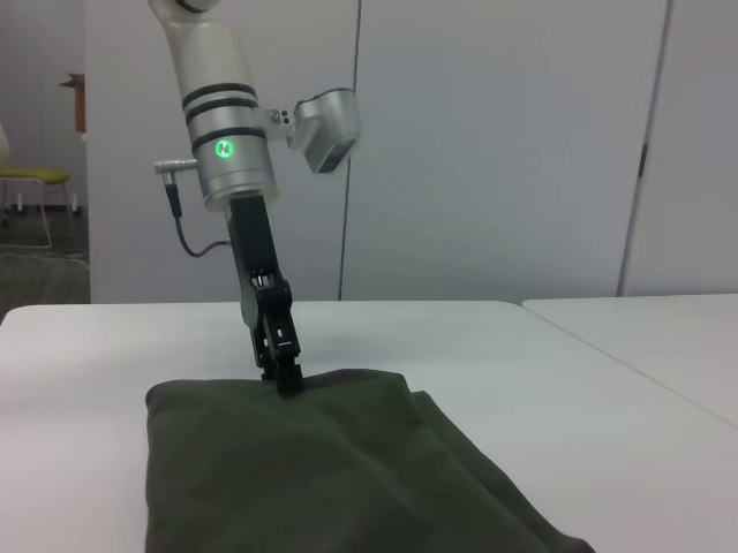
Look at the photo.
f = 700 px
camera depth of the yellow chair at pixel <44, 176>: 371.7 centimetres
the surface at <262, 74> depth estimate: 96.0 centimetres
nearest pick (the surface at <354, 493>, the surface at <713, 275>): the surface at <354, 493>
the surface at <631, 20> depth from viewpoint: 89.7 centimetres
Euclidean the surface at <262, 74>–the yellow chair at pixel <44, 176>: 319.2 centimetres
